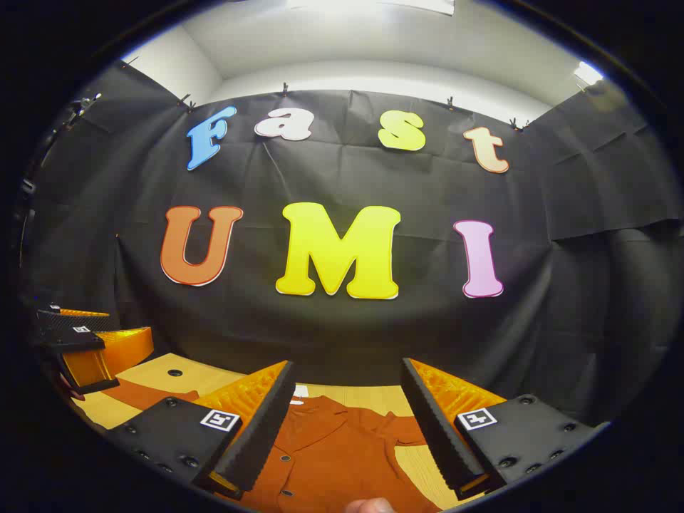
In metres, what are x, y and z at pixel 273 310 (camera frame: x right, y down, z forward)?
(-0.204, 0.181, 0.644)

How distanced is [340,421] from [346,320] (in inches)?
13.22

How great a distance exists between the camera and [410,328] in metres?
0.648

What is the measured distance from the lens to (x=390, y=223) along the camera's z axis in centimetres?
70.6

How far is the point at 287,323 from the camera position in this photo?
0.642 m

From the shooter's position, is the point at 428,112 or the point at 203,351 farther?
the point at 428,112

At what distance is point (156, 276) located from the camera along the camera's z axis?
614 millimetres

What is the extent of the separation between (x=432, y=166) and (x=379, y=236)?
1.347ft

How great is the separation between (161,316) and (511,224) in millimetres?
1407

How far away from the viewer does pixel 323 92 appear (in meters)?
0.794

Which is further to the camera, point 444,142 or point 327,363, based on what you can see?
point 444,142

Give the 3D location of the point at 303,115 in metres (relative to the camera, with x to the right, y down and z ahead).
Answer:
(-0.161, -0.660, 0.762)

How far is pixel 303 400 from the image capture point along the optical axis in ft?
1.754

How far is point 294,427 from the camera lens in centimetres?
39.8

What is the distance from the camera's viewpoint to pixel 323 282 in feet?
2.174

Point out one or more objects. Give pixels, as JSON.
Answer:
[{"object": "bench", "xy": [155, 374]}, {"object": "rust shirt", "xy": [333, 456]}]

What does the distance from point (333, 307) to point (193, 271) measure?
478 mm
